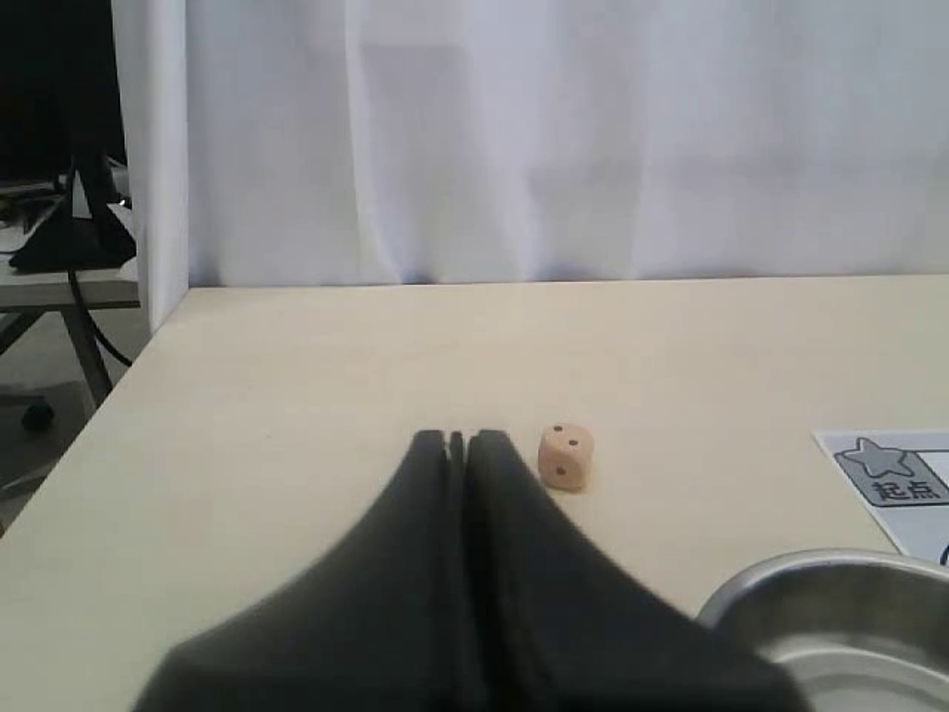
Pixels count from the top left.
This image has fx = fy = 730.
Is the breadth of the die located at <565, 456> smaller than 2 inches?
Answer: yes
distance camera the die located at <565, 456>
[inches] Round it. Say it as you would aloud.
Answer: seventeen inches
